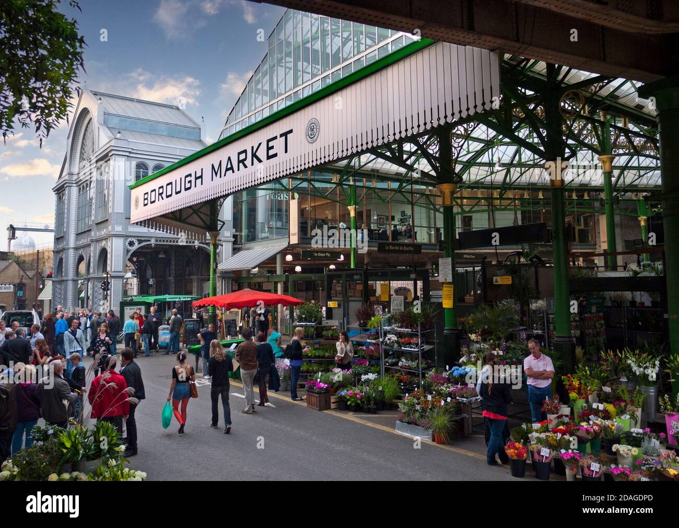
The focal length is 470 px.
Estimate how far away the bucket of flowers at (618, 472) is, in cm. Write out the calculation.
Endpoints: (608, 472), (632, 472)
True span: about 28.7 cm
Span in pixels = 632 - 608 = 24 px
Depth = focal length * true span / span in pixels = 470 * 28.7 / 24 = 562.0 cm
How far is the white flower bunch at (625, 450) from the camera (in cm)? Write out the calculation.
Endpoints: (612, 447), (638, 453)
True span: about 34.7 cm
Span in pixels = sqrt((638 - 612)^2 + (453 - 447)^2) = 27 px
Depth = focal length * true span / span in pixels = 470 * 34.7 / 27 = 604.0 cm
